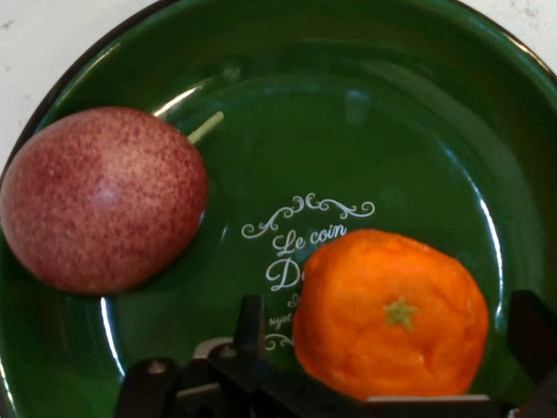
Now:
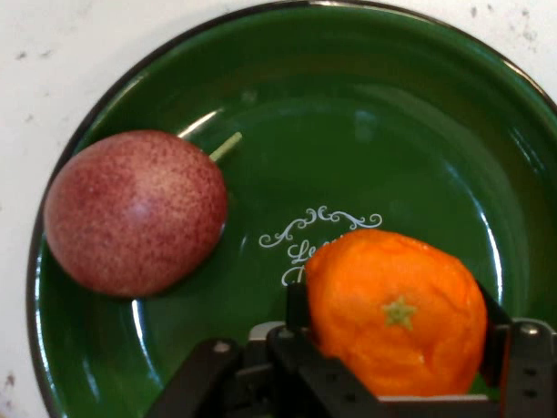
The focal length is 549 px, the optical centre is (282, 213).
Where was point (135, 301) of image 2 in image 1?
[103, 299]
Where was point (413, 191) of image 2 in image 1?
[409, 178]
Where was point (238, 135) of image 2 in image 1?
[220, 114]
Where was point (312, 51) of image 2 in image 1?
[301, 23]
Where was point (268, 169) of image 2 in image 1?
[252, 153]
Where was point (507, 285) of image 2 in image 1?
[508, 278]
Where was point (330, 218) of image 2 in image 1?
[319, 206]
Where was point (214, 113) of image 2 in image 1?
[193, 90]
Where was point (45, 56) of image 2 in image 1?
[6, 26]
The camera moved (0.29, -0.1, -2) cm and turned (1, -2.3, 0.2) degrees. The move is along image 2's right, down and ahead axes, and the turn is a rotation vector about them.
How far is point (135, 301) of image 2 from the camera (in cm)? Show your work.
In image 1: (103, 299)
Lens distortion: small
Corrected for the turn = (103, 299) rotated by (-1, 2.3, -0.2) degrees = (127, 308)
Disparity in x = 127 - 135 = -8 px, too small to triangulate
Estimated depth ~ 23.7 cm
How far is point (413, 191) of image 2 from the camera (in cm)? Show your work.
In image 1: (409, 178)
Lens distortion: small
Corrected for the turn = (409, 178) rotated by (-1, 2.3, -0.2) degrees = (432, 187)
Disparity in x = 432 - 413 = 19 px
Pixels from centre = 432 - 282 = 150 px
Depth = (focal length * move right - pixels from centre * move ahead) / disparity = (549 * 0.29 - 150 * (-2)) / 19 = (159.21 - (-300)) / 19 = 459.21 / 19 = 24.2 cm
